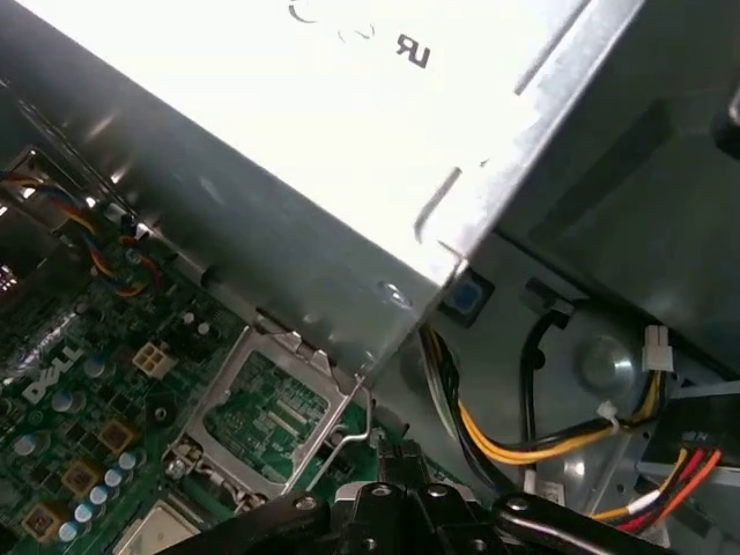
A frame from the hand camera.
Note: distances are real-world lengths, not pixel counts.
est. distance the spot at pixel (187, 65) to the spot at pixel (438, 341): 140 mm
farther of the spot at pixel (2, 364) and the spot at pixel (187, 65): the spot at pixel (2, 364)
direct distance the spot at pixel (2, 364)–the spot at pixel (295, 369): 119 mm
distance camera to the spot at pixel (37, 37): 76 mm
Euclidean the spot at pixel (719, 66)–the spot at pixel (37, 37): 142 mm
nearer of the spot at pixel (719, 66) and the spot at pixel (438, 341): the spot at pixel (719, 66)
depth at the spot at pixel (295, 369): 192 mm
the spot at pixel (170, 528) range from camera: 165 mm
